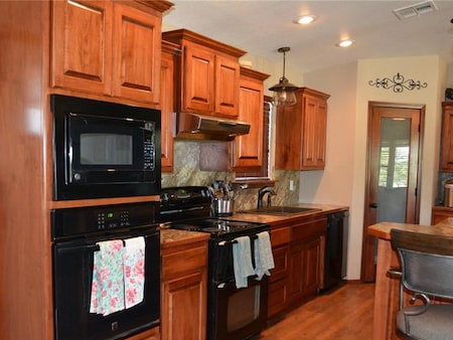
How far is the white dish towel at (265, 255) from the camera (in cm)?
364.5
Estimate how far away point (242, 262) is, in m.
3.42
